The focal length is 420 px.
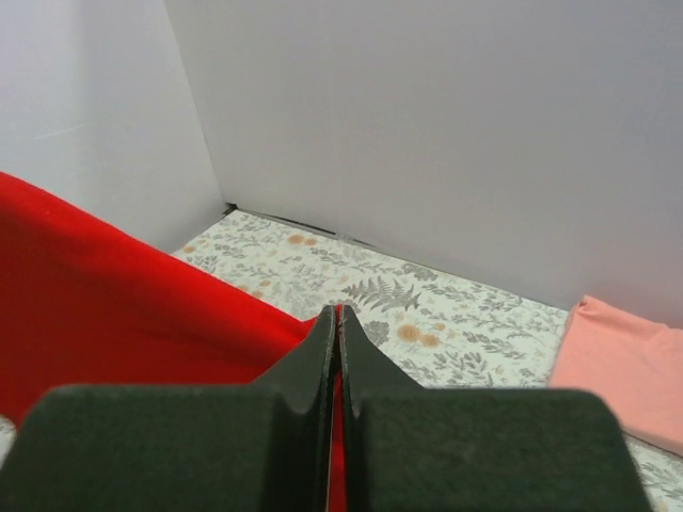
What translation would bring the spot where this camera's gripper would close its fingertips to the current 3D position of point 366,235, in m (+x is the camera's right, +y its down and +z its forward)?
(0.058, -0.078, 0.818)

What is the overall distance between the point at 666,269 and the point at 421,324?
390 millimetres

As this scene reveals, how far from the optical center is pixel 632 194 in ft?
2.00

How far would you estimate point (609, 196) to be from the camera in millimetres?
628

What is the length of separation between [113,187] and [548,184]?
0.84 metres

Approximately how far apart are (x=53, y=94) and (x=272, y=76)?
0.40 meters

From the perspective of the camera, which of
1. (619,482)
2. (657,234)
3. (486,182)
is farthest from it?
(486,182)

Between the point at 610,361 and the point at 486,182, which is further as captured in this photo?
the point at 486,182

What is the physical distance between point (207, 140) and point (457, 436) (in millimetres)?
1131

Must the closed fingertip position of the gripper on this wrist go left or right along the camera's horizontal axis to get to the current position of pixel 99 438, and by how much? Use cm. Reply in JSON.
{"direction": "left", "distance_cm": 1.7}

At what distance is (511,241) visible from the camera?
76.1cm

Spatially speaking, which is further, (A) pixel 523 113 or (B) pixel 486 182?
(B) pixel 486 182

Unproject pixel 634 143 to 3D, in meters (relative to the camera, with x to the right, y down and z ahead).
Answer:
(0.405, -0.163, 0.574)

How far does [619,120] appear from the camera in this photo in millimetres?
569

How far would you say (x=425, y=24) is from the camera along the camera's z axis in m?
0.64

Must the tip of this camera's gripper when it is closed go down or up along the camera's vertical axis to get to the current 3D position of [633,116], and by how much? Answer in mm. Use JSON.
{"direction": "up", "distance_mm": 213}

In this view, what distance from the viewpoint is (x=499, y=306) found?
0.77 m

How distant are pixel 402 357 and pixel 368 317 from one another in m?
0.11

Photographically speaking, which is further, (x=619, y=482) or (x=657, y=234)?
(x=657, y=234)

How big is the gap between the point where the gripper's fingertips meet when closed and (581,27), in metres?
0.59

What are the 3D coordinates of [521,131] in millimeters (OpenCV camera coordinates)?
(279, -201, 648)

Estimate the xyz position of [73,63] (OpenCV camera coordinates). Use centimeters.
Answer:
(-48.8, -35.9, 75.2)

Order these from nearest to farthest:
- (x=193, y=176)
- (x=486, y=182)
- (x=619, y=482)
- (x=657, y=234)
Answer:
(x=619, y=482) < (x=657, y=234) < (x=486, y=182) < (x=193, y=176)

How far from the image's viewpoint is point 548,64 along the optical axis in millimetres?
581

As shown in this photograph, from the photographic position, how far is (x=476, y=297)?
2.613ft

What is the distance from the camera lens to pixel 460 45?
0.63m

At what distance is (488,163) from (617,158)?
0.19 metres
